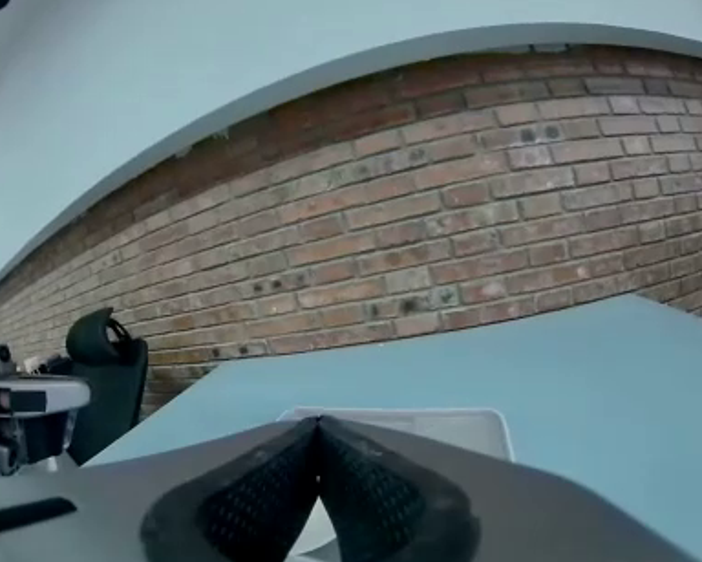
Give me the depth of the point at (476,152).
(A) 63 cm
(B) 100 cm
A
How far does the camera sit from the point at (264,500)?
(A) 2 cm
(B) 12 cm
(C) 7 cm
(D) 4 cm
C
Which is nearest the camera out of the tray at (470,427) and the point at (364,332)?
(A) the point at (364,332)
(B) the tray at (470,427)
B
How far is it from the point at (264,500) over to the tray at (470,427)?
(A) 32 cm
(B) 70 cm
A
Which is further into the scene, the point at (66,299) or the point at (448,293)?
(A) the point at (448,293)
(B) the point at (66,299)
B
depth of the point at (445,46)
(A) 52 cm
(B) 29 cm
A
